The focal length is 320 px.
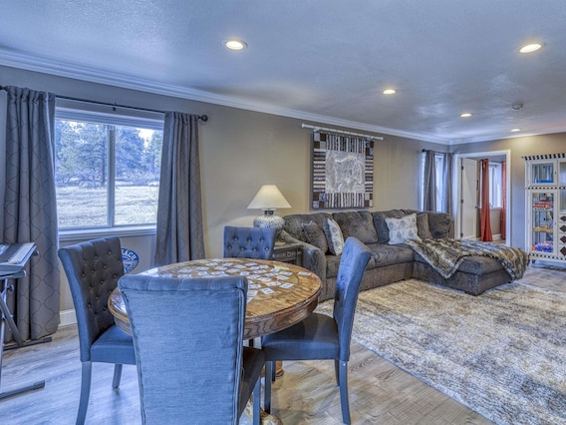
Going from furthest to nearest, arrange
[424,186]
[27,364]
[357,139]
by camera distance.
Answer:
[424,186] > [357,139] > [27,364]

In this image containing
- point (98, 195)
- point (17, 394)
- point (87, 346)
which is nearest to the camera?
point (87, 346)

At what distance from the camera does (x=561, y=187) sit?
504cm

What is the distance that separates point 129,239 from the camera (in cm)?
346

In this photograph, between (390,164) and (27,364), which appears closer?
(27,364)

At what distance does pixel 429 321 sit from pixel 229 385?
2552mm

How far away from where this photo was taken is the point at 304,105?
13.9 feet

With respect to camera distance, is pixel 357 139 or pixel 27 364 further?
pixel 357 139

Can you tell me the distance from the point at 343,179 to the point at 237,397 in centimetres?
429

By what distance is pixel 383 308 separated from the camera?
3479 mm

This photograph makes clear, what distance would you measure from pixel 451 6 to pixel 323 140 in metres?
3.01

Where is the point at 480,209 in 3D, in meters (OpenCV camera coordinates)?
(4.84, -0.09, 7.74)

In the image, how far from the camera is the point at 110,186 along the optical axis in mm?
3414

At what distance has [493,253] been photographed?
13.2ft

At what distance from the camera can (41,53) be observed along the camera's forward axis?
279cm

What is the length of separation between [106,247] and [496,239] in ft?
28.5

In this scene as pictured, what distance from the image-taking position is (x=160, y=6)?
2.04 m

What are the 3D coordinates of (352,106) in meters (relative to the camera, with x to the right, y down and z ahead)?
(0.92, -1.40, 4.23)

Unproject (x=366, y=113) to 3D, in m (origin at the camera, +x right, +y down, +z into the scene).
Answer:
(1.20, -1.42, 4.59)

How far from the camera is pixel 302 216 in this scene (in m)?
4.39

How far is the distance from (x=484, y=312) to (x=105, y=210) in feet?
13.4

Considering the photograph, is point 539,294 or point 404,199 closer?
point 539,294

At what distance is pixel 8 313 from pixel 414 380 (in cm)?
281
